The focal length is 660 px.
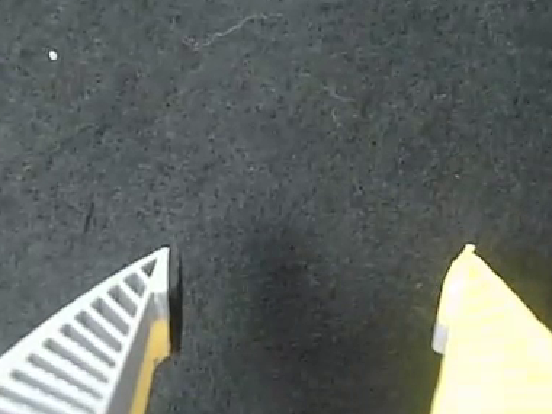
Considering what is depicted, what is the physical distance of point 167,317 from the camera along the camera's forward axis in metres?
0.115

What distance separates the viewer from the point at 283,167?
0.156 metres

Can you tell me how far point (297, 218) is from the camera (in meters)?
0.156

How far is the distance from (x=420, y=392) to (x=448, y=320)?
0.052 metres

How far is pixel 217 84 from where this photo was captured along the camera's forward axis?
157 mm

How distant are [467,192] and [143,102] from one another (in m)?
0.079

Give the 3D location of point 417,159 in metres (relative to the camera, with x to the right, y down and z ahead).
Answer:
(0.033, -0.011, 0.158)

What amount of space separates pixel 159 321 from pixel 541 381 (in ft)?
0.192

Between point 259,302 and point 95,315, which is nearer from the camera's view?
point 95,315

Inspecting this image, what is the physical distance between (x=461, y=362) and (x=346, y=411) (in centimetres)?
6.3

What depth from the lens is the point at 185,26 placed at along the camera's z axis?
6.18 inches

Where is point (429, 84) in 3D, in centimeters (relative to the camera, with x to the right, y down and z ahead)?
(3.6, -2.9, 15.8)

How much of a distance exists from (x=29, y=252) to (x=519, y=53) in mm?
124

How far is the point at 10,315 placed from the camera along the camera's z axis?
0.503 ft

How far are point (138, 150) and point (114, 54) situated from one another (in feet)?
0.080

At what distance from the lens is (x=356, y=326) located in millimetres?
156

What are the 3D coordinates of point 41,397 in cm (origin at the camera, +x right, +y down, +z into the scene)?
(-3.2, 2.6, 8.9)

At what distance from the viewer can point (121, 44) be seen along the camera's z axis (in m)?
0.156

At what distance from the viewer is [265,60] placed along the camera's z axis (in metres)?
0.157

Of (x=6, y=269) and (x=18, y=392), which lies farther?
(x=6, y=269)

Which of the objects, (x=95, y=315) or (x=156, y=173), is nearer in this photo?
(x=95, y=315)
